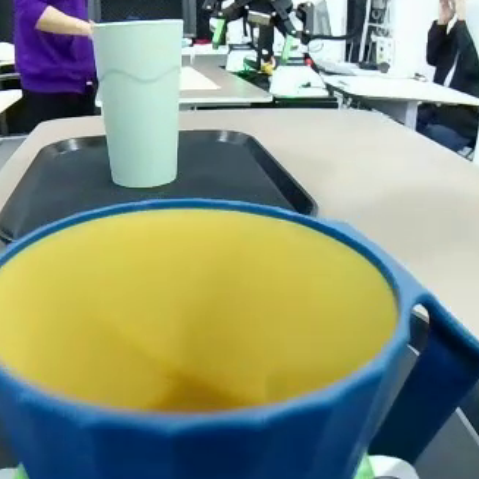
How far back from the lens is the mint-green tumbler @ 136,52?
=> Somewhere near 0.437 m.
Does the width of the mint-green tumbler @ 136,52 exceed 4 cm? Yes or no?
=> Yes.
